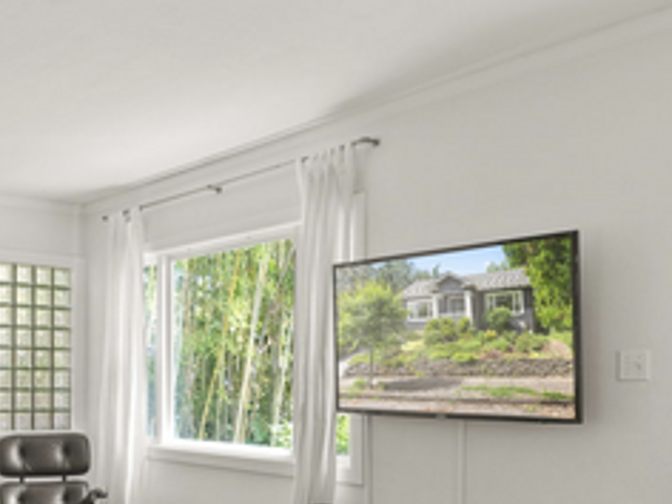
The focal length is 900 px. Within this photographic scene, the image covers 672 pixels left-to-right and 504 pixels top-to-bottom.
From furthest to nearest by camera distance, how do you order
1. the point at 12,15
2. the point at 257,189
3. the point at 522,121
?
the point at 257,189
the point at 522,121
the point at 12,15

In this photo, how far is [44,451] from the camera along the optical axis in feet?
17.3

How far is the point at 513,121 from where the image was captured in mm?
3926

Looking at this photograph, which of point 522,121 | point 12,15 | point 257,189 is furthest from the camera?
point 257,189

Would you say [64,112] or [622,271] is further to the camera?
[64,112]

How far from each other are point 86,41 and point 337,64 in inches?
40.1

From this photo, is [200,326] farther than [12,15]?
Yes

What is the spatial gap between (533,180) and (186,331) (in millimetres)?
2639

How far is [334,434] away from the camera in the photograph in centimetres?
432

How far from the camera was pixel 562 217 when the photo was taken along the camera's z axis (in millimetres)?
3733

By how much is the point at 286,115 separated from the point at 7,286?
273cm

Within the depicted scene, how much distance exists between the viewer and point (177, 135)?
4.84 meters

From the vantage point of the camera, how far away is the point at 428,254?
12.8ft

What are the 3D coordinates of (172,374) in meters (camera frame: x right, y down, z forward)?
(-1.08, 0.80, 5.76)

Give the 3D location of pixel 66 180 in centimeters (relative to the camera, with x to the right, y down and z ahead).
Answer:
(-176, -46, 579)

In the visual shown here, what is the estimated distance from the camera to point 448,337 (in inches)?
149

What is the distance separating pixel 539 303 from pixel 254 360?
2.09 m

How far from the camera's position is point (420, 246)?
418 centimetres

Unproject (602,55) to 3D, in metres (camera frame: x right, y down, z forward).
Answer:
(0.96, -0.70, 3.70)

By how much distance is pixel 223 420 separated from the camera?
5.34m

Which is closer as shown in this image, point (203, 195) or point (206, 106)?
point (206, 106)

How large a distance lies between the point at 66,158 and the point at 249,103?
1.45 m

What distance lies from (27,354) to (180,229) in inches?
62.8
